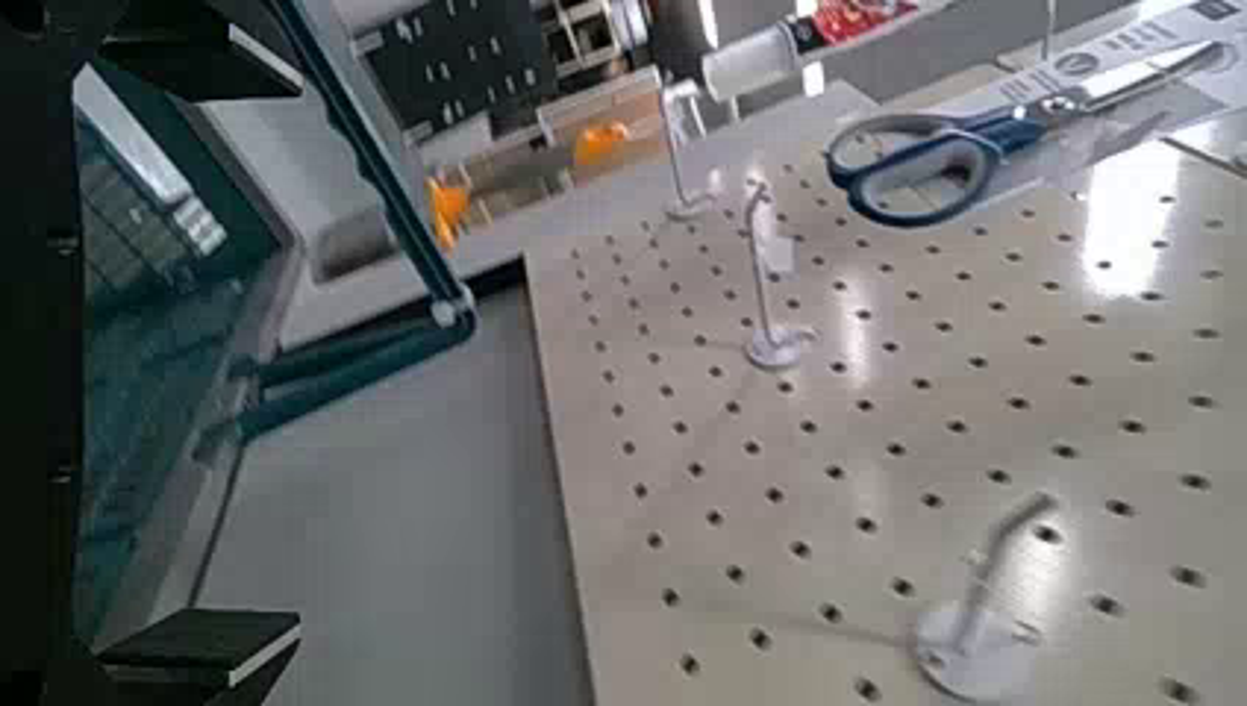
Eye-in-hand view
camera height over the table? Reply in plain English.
The camera is at 11.1 inches.

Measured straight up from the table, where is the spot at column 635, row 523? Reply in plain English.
Its height is 1.2 inches.

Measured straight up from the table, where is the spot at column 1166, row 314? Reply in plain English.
Its height is 0.9 inches.

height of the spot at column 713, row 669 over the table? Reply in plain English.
Its height is 1.2 inches.

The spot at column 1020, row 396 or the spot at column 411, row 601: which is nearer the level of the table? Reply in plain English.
The spot at column 411, row 601 is lower.

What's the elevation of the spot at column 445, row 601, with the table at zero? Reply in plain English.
Its height is 0.0 inches.

